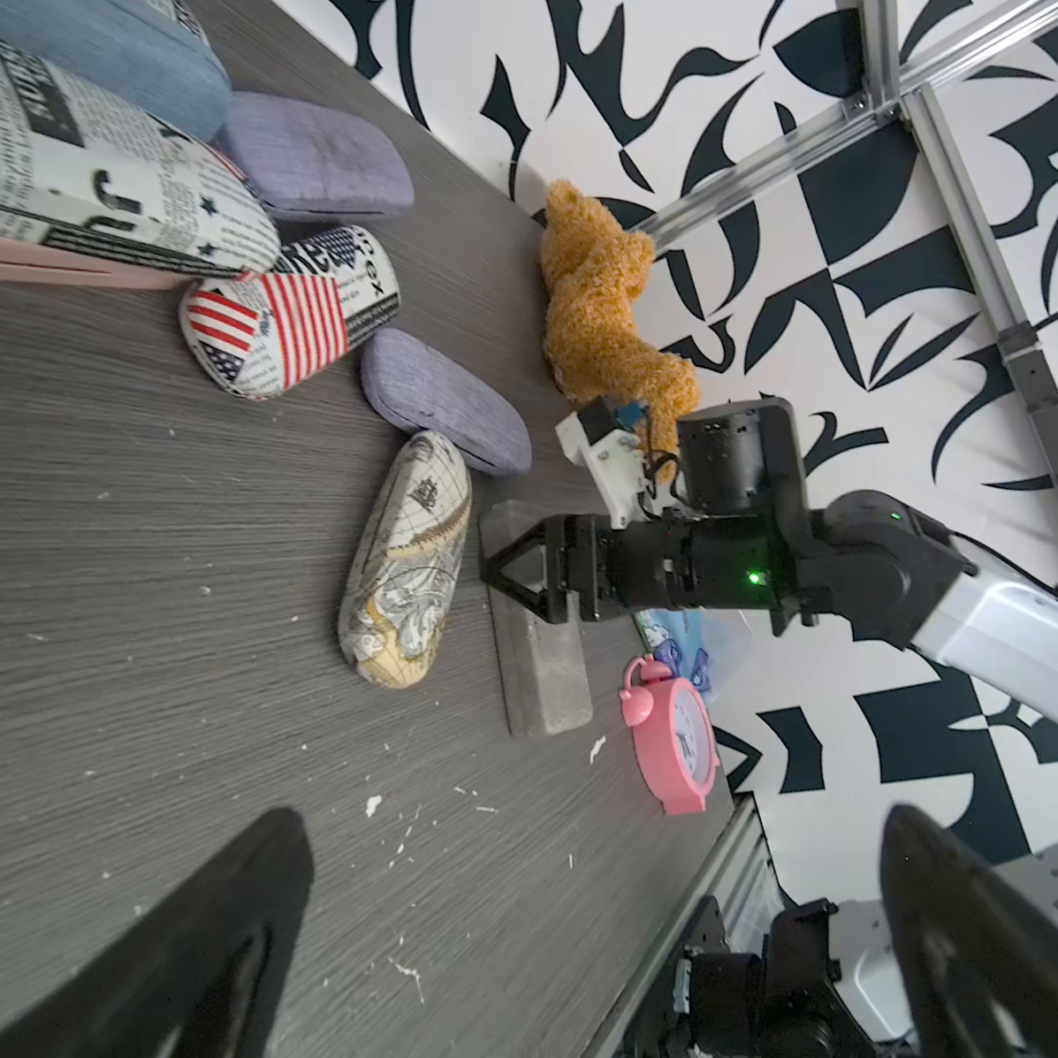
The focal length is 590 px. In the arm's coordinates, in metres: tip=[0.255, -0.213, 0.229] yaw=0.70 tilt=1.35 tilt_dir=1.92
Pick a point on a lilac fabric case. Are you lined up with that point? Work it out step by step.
Lilac fabric case: pixel (418, 389)
Going straight down, the gripper lands at: (3, 933)
Offset right in the image ≈ 0.067 m
Offset up in the image ≈ 0.278 m
Image right, in the arm's axes = (cos(yaw), sin(yaw)) = (cos(0.70), sin(0.70)) = (0.765, 0.644)
Image up, in the arm's axes = (-sin(yaw), cos(yaw)) = (-0.644, 0.765)
Move = offset right · image right + offset up · image up = 0.067 · (0.765, 0.644) + 0.278 · (-0.644, 0.765) = (-0.128, 0.256) m
Target = tip + move = (0.255, -0.213) + (-0.128, 0.256) = (0.127, 0.043) m
Length of the move = √((-0.128)² + 0.256²) = 0.286 m
Lined up (within 0.02 m)? 0.286 ≥ 0.02, so no
